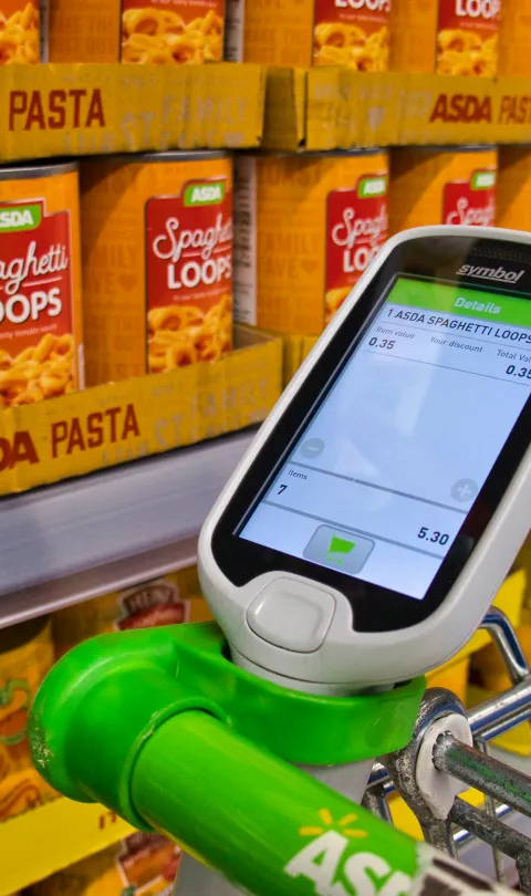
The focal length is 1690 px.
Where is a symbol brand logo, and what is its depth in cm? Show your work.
Location: (490, 273)
Opposite edges: (458, 270), (520, 277)
Apparent size = √((520 − 458)² + (277 − 270)²) = 62 px
True size ≈ 1.7 cm
Depth = focal length × true size / apparent size = 1690 × 1.7 / 62 = 46.3 cm
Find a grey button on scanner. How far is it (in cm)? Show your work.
Location: (292, 615)
Opposite edges: (247, 611), (331, 620)
Apparent size = √((331 − 247)² + (620 − 611)²) = 84 px
True size ≈ 2.1 cm
Depth = focal length × true size / apparent size = 1690 × 2.1 / 84 = 42.2 cm
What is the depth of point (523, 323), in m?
0.454
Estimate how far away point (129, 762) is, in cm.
40.6
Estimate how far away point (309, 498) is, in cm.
44.7
